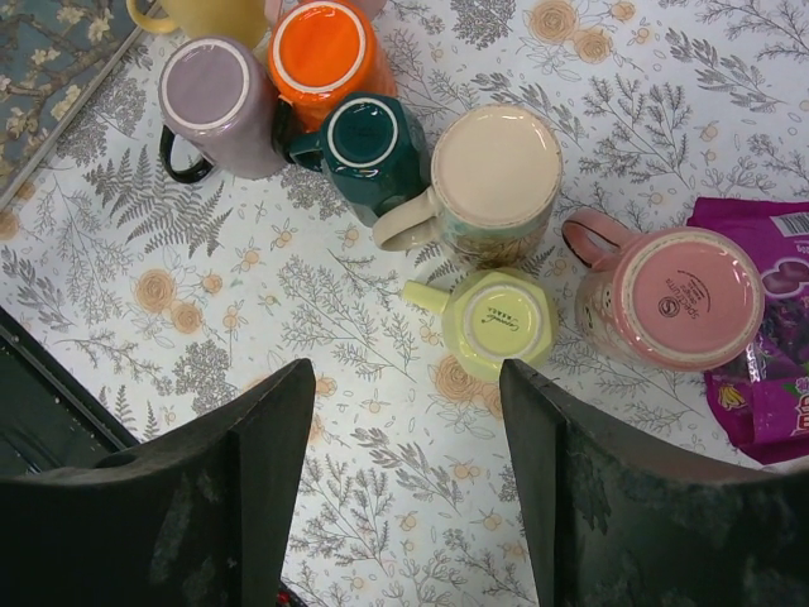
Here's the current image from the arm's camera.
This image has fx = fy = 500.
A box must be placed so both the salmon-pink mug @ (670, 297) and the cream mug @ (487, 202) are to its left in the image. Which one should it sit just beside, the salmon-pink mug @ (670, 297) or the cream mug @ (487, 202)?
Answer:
the salmon-pink mug
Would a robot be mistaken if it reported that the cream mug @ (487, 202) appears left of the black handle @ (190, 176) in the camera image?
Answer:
yes
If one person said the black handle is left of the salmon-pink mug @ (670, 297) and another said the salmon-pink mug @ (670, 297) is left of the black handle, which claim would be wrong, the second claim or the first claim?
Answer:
the second claim
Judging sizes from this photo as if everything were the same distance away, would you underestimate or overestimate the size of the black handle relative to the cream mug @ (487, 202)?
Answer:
underestimate
